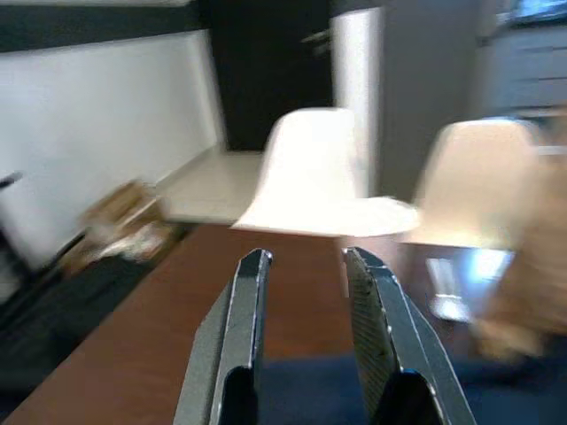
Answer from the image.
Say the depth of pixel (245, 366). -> 6.7 cm
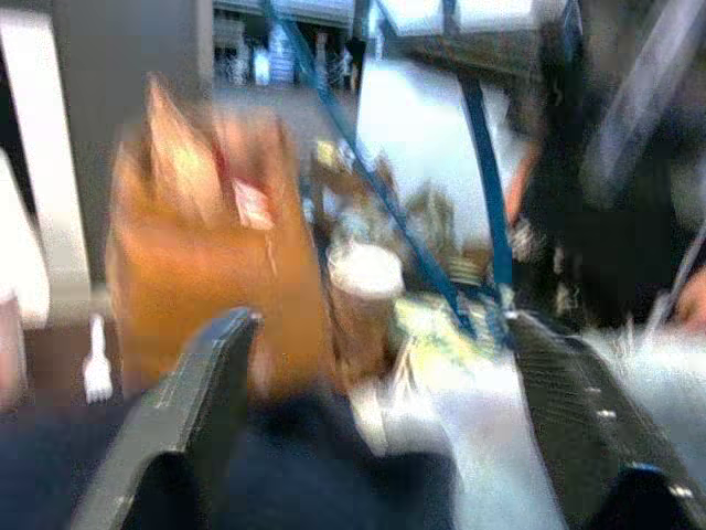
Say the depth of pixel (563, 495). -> 8.2 cm
